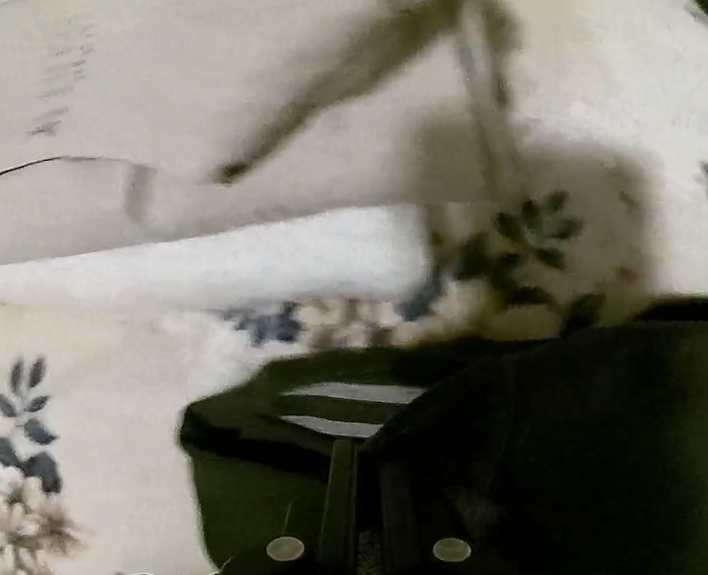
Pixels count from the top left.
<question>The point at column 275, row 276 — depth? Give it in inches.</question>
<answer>8.3</answer>
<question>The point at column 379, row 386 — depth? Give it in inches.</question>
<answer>8.8</answer>
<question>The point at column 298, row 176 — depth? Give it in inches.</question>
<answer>6.4</answer>
